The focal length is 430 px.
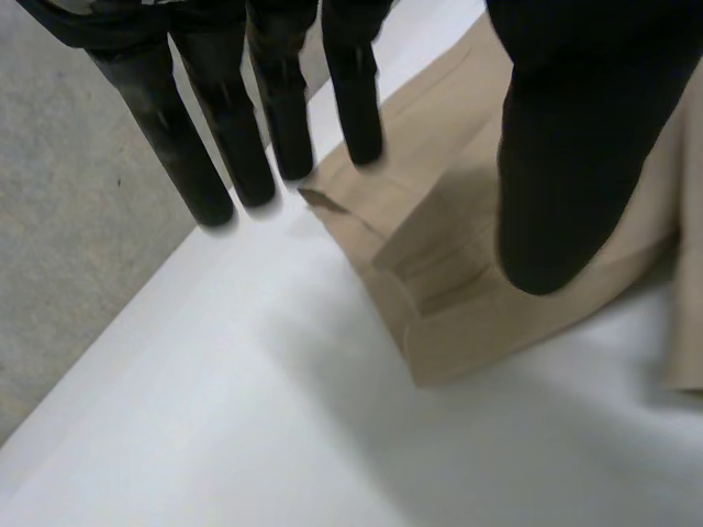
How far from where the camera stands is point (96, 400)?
41.5 centimetres

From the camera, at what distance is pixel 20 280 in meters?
0.470

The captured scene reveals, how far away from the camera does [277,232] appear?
1.380 ft

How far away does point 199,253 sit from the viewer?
50.1 cm

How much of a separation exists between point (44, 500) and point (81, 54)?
437mm

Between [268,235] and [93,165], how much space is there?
235 mm

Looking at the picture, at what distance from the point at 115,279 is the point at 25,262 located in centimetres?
9.0

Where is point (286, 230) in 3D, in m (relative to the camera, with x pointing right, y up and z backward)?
(-0.063, 0.035, -0.412)

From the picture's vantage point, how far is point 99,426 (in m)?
0.377

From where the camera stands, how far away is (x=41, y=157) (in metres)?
0.459

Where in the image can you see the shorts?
(439, 265)

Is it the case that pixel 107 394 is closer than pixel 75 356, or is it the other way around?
pixel 107 394

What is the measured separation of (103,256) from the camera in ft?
1.672

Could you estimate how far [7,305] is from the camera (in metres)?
0.469

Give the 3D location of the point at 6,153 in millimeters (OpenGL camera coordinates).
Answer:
(-360, 118, -443)

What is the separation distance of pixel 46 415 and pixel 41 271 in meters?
0.158
